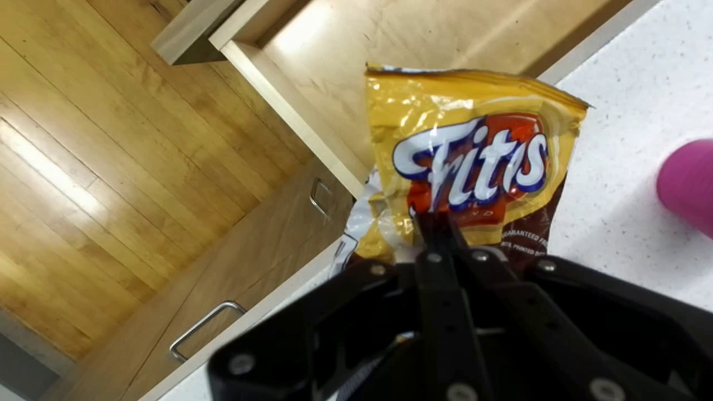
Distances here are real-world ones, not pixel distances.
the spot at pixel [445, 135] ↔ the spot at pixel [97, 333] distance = 1610 millimeters.
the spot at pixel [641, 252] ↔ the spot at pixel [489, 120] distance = 249 millimeters.
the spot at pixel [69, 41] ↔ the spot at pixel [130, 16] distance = 180 millimeters.
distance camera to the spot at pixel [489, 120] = 150 millimeters.
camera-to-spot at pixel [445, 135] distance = 148 millimeters.
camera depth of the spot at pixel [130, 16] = 1069 millimeters.
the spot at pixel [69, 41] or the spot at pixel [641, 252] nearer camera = The spot at pixel [641, 252].
